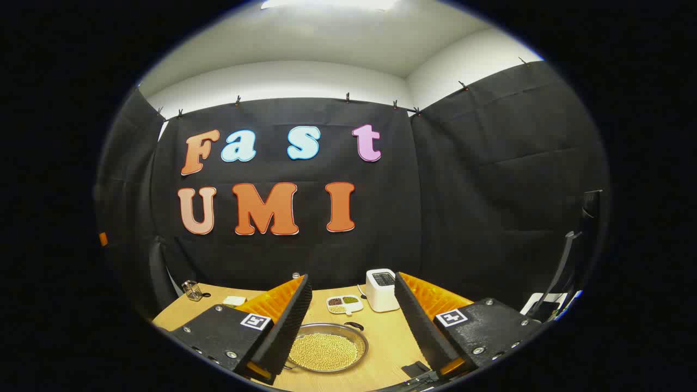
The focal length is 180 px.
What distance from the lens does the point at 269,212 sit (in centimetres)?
81.3

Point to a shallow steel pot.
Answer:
[326,348]

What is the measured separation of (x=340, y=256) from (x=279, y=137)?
80.6 centimetres

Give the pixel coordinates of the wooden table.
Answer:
[381,337]

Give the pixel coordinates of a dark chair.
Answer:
[571, 272]

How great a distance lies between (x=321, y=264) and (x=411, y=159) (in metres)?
0.891

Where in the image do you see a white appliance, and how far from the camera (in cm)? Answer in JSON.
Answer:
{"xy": [381, 288], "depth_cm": 56.6}

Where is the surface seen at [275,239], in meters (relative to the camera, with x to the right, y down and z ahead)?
(-0.370, 0.227, 0.820)

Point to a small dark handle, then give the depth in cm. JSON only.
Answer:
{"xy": [354, 324], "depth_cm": 48.8}

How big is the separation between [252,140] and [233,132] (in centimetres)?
15.1

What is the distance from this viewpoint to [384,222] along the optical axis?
97.1cm

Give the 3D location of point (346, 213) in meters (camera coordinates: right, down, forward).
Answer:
(-0.008, 0.082, 0.920)

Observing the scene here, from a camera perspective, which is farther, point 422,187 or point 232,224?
point 422,187

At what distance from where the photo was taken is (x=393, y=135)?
1016 millimetres

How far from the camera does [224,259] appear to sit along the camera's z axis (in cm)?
73.2

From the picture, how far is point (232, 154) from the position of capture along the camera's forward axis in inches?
30.40

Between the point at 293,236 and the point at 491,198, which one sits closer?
the point at 491,198

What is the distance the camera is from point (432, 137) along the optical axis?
92.0cm

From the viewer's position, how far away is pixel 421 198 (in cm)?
104.0

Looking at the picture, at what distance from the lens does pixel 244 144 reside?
2.595ft

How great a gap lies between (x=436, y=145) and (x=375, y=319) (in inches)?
41.27
